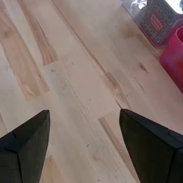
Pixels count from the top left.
pre-approach fingertip alignment for the patterned tin near (x=160, y=18): right 14.2 cm, up 7.5 cm
the patterned tin near (x=160, y=18) ahead of fingertips along the approach axis: 22.2 cm
